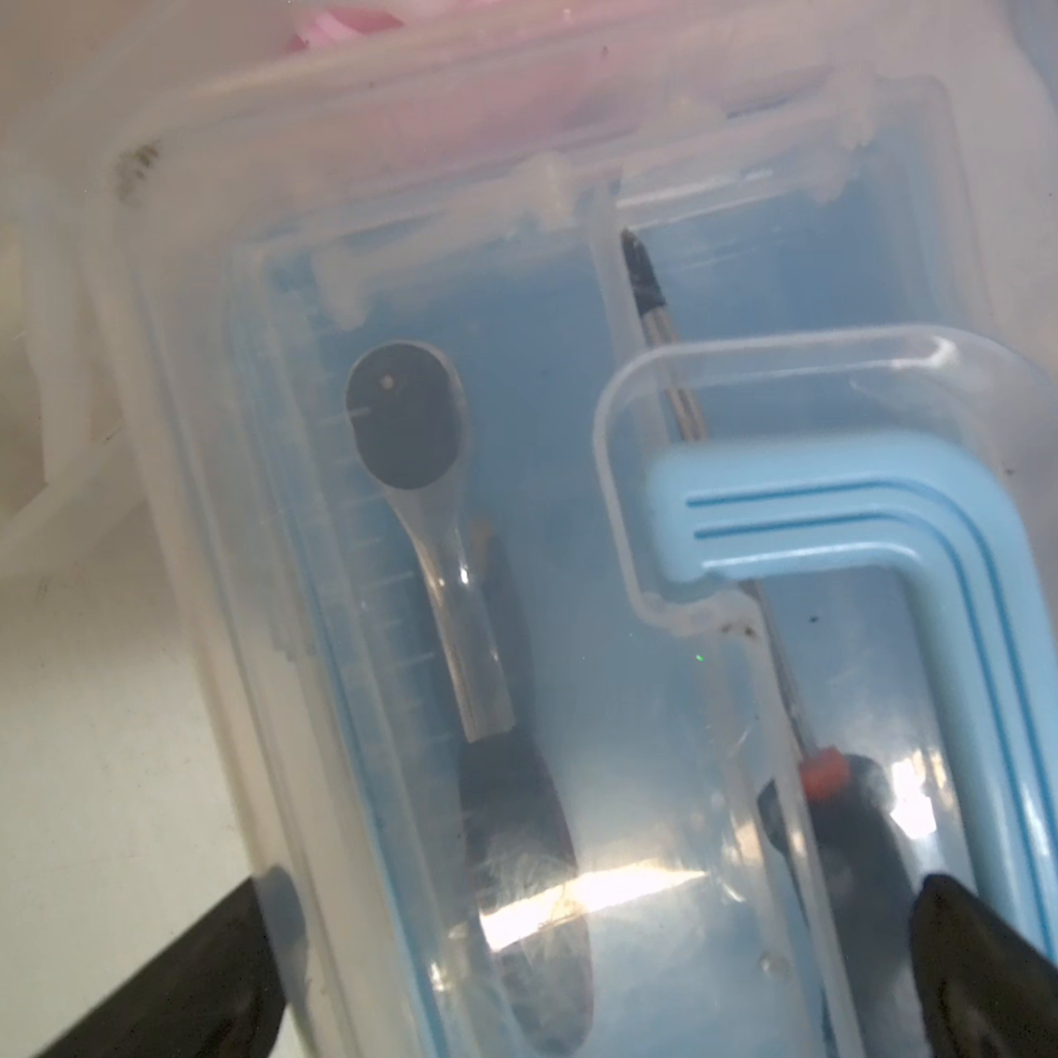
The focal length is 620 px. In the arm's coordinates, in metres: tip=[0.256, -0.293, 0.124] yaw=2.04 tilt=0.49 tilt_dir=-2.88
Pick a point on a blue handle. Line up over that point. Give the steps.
Blue handle: pixel (999, 676)
Spot straight below the gripper: (568, 718)
Error right in the picture ≈ 0.050 m
Error up in the picture ≈ 0.035 m
Picture right, in the arm's axes = (cos(yaw), sin(yaw)) = (cos(2.04), sin(2.04)) = (-0.452, 0.892)
Picture up, in the arm's axes = (-sin(yaw), cos(yaw)) = (-0.892, -0.452)
Move = error right × picture right + error up × picture up = 0.050 × (-0.452, 0.892) + 0.035 × (-0.892, -0.452) = (-0.054, 0.029) m
New position = tip + move = (0.256, -0.293) + (-0.054, 0.029) = (0.202, -0.264) m
Distance to move = √((-0.054)² + 0.029²) = 0.061 m
Lined up before moving (within 0.02 m)? 0.061 ≥ 0.02, so no
